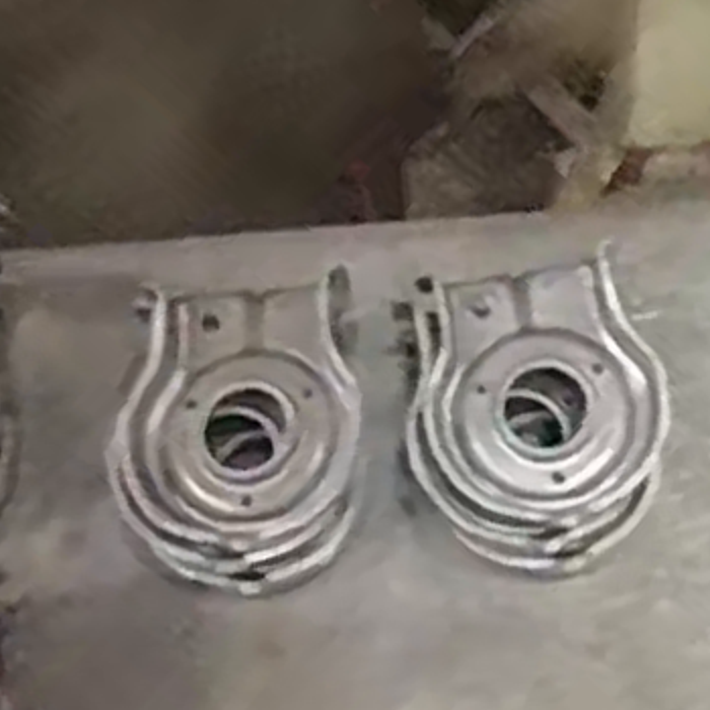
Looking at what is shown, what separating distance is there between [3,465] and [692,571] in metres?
0.325

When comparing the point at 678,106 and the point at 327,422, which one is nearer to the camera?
the point at 327,422

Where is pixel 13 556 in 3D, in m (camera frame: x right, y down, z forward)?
(-0.157, 0.092, 0.659)

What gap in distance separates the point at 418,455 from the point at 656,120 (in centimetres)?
23.7

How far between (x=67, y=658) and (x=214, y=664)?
6.8 centimetres

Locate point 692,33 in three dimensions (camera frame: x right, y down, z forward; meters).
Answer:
(0.170, -0.162, 0.667)

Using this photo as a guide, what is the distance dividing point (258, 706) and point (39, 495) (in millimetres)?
151

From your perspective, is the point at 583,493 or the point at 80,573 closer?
the point at 583,493

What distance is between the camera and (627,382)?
0.602 meters

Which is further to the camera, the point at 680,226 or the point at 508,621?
the point at 680,226

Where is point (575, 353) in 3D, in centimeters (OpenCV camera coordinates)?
(9.9, 0.0, 61.0)

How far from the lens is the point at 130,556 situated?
64.9cm

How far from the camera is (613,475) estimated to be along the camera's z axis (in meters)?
0.587

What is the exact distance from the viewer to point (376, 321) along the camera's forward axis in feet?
2.210

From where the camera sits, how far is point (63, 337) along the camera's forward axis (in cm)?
69.9

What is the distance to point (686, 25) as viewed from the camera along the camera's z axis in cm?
66.3

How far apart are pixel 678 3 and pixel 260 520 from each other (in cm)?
32.0

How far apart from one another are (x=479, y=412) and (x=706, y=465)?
0.111 m

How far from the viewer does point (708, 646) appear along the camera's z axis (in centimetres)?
59.4

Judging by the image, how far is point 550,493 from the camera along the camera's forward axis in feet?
1.933

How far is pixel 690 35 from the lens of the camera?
2.189ft
